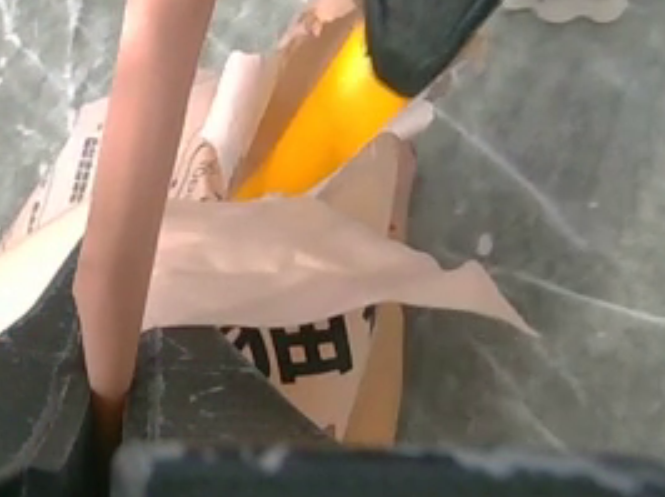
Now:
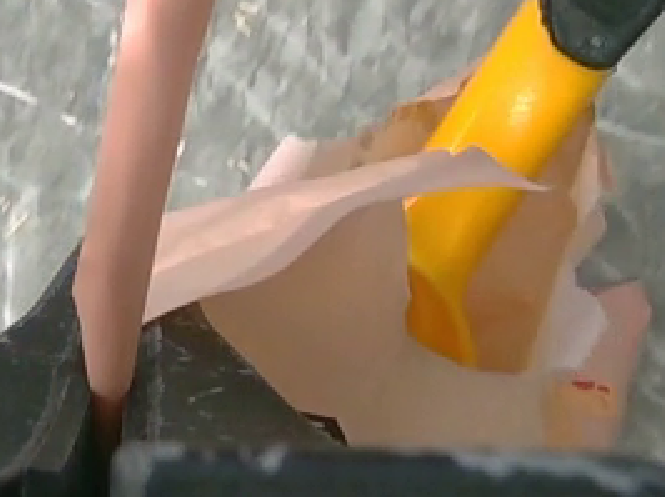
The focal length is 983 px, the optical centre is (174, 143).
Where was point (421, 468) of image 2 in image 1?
on the gripper
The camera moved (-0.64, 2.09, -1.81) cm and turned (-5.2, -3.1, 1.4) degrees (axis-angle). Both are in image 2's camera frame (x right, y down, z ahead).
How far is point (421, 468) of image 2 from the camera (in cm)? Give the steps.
Match in image 1: it moves with the camera, so can't triangulate
Depth ≈ 3.4 cm
